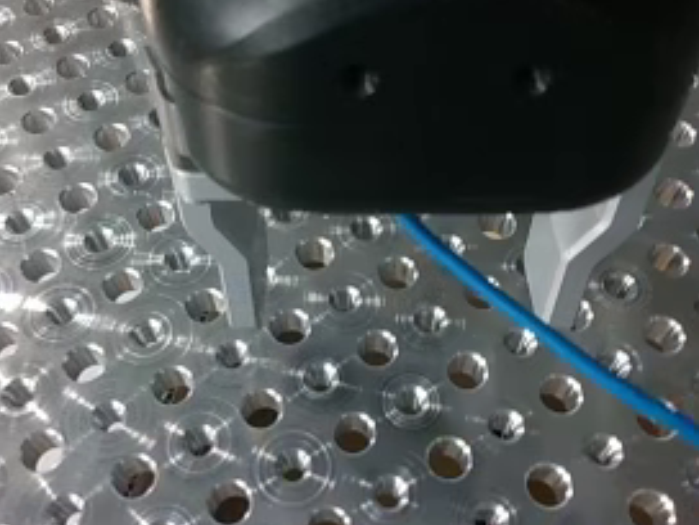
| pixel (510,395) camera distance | 16.8cm |
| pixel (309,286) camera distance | 18.1cm |
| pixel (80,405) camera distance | 16.5cm |
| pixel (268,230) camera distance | 18.9cm |
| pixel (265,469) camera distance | 15.9cm |
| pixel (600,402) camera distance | 16.7cm |
